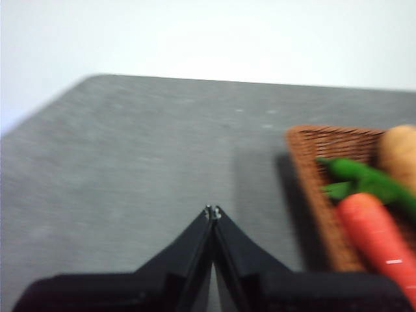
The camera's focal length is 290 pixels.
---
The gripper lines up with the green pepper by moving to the right.
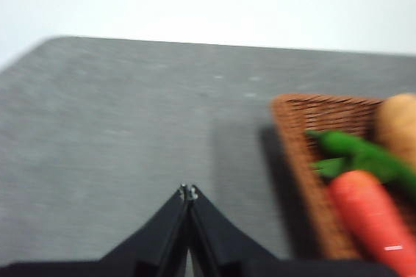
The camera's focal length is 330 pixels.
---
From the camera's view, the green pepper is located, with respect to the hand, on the right.
